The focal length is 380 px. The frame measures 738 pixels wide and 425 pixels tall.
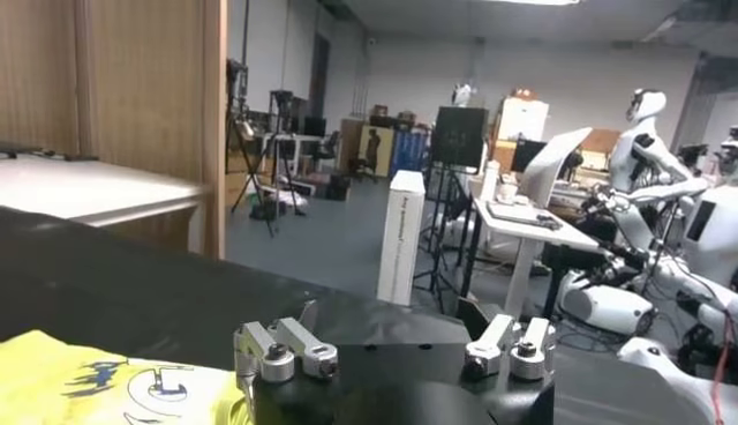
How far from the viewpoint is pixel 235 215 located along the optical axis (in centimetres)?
382.5

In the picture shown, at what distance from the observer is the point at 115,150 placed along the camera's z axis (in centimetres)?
161.8

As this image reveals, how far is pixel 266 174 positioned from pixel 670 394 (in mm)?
4516

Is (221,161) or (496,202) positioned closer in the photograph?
(221,161)

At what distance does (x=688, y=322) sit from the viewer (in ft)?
8.973

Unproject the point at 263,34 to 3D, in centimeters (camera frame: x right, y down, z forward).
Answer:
(-174.1, -299.8, 614.7)

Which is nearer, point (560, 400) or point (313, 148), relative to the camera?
point (560, 400)

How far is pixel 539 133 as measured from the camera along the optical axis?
6.669 meters

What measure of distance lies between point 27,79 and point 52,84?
0.317 feet

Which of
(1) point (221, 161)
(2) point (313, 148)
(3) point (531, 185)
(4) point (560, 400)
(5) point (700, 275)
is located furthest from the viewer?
(2) point (313, 148)

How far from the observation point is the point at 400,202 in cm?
122.0

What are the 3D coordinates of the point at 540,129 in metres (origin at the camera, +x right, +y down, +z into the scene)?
(2.992, -1.558, 6.655)

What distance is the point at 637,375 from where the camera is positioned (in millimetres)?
509

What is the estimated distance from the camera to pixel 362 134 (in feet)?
23.364

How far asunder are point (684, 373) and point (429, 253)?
2154 millimetres

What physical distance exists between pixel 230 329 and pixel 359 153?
22.517 ft

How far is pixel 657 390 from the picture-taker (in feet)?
1.587

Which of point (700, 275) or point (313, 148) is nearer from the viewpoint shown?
point (700, 275)

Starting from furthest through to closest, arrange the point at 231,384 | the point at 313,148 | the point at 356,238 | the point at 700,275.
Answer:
the point at 313,148, the point at 356,238, the point at 700,275, the point at 231,384

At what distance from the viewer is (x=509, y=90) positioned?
704.0cm

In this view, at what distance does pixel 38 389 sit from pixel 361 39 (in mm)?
7670

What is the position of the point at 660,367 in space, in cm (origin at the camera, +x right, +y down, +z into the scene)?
(121.5, 62.4, 157.4)

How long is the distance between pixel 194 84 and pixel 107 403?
150.6 cm
